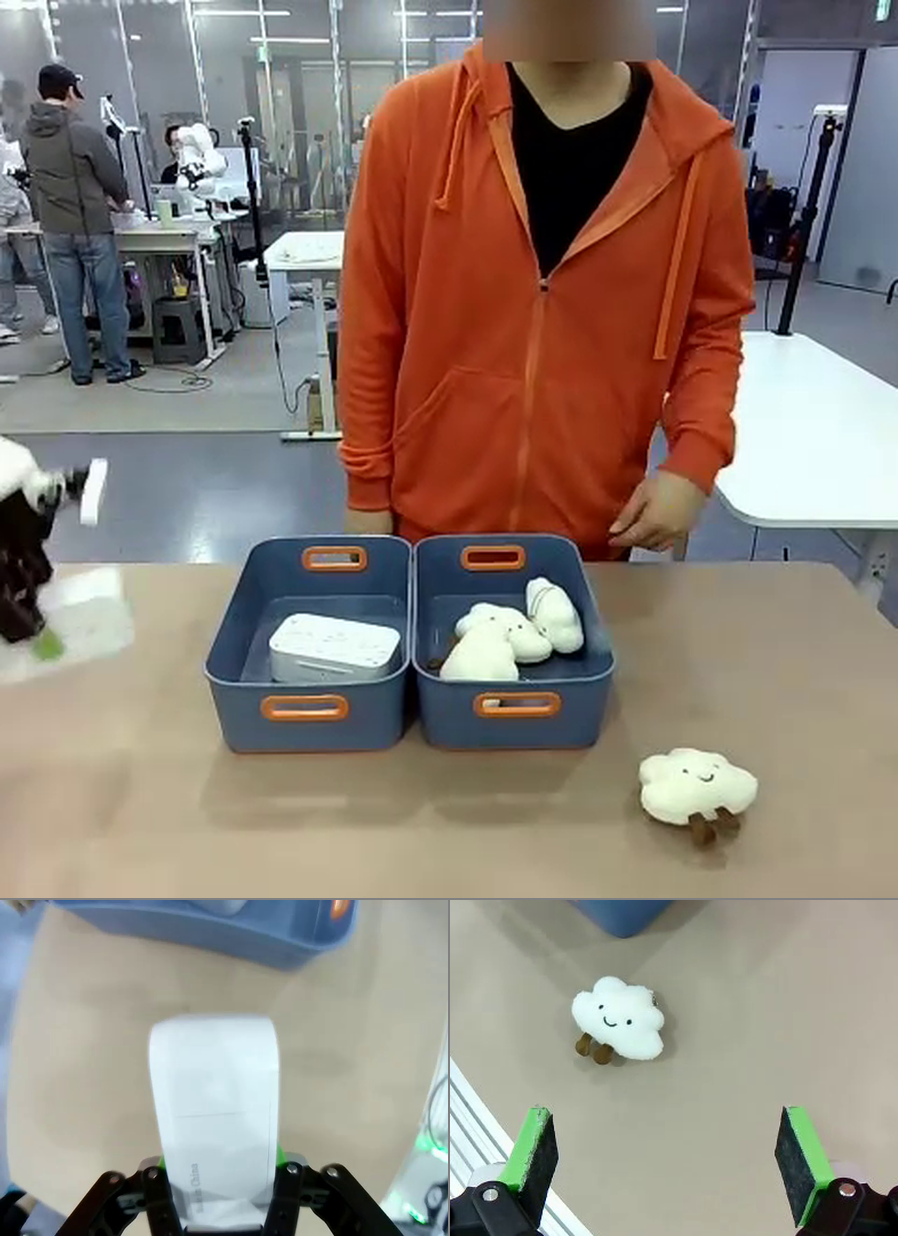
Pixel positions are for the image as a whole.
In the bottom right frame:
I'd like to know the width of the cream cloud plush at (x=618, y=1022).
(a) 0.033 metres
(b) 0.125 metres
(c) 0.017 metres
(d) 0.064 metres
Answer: d
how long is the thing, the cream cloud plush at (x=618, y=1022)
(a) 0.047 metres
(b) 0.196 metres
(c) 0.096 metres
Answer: c
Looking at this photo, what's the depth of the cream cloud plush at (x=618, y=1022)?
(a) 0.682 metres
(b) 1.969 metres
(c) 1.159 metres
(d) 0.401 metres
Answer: d
